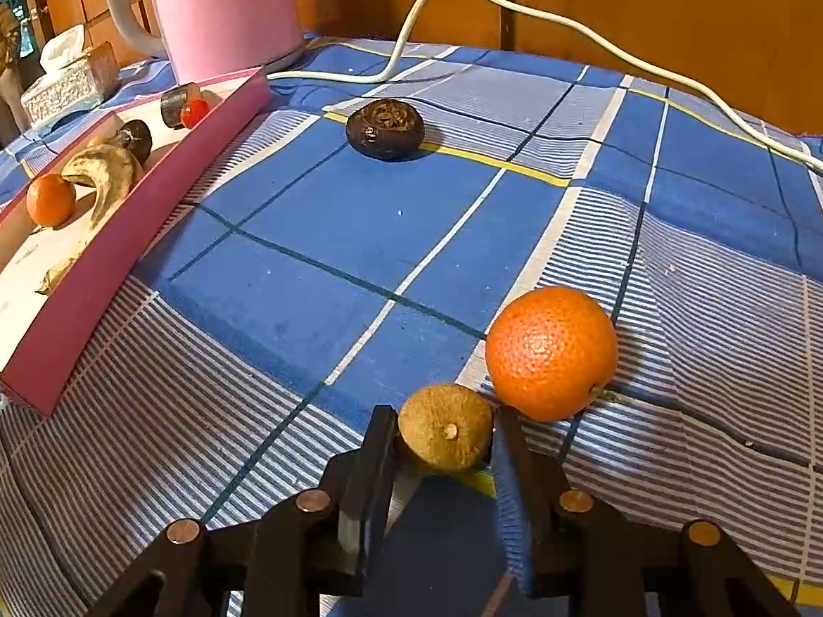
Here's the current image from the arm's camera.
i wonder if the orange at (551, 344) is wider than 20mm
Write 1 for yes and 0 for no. 1
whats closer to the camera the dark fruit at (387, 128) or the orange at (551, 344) The orange
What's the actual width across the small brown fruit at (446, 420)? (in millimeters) 24mm
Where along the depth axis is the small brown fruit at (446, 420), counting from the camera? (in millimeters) 107mm
